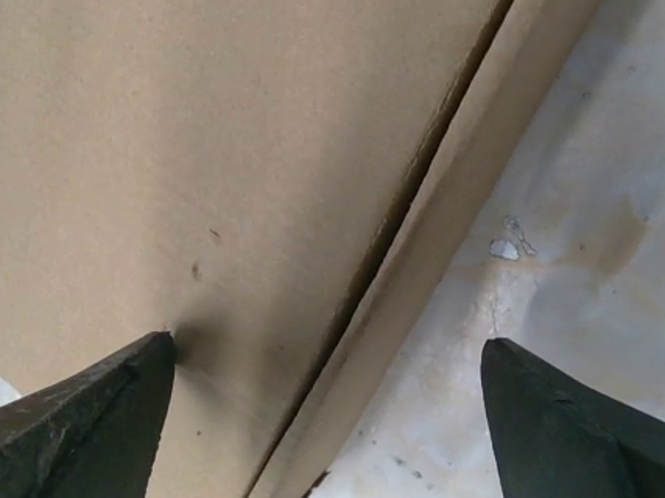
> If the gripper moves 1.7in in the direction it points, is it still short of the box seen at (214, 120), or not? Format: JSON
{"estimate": false}
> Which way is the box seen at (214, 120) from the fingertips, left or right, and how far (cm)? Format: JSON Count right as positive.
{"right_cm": -2.3}
